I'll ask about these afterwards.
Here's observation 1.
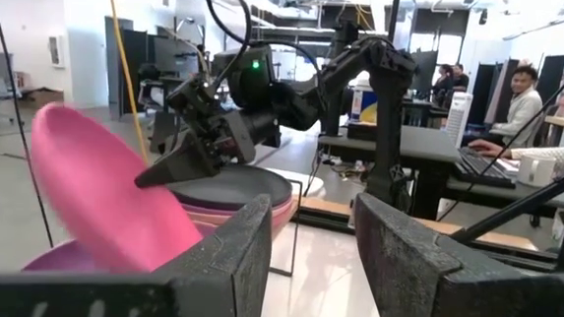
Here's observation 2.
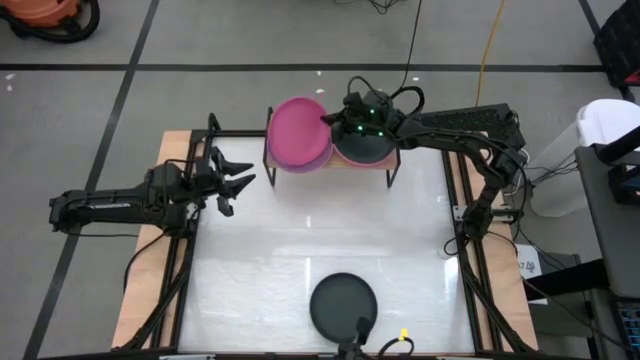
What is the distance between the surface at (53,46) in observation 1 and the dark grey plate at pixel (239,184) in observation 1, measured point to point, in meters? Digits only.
6.23
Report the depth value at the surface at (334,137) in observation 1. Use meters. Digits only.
1.11
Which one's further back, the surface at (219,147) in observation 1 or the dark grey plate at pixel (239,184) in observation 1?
dark grey plate at pixel (239,184) in observation 1
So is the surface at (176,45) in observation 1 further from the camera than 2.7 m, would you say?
Yes.
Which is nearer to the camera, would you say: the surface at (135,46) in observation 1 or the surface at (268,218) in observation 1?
surface at (268,218) in observation 1
